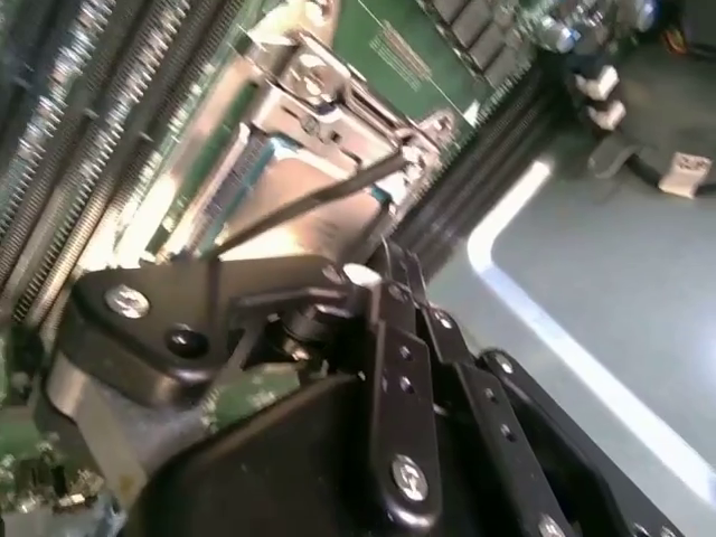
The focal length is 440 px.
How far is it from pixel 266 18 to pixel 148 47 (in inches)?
0.92

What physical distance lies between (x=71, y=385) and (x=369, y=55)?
0.09 metres

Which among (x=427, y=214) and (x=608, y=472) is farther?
(x=427, y=214)

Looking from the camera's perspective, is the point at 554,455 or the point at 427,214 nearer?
the point at 554,455

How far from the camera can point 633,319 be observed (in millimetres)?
152

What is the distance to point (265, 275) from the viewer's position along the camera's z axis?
0.10 m

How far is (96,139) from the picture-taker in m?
0.08

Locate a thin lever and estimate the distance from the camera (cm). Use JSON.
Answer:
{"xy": [302, 206], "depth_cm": 12.1}

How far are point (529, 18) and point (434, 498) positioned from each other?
0.13 metres

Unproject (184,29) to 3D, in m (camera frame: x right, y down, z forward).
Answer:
(-0.031, -0.043, 0.079)

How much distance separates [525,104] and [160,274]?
135 millimetres

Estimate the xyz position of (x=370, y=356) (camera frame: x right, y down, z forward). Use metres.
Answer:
(0.003, 0.018, 0.088)

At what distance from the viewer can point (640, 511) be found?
0.264 ft

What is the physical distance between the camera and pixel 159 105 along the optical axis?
0.282 feet

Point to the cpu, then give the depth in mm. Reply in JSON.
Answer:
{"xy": [324, 239], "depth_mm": 136}

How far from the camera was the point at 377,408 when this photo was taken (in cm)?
7.2

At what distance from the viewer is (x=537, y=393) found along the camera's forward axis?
10.8cm

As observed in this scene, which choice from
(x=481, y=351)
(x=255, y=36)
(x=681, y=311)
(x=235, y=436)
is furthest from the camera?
(x=681, y=311)

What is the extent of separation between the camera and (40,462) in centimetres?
13.7
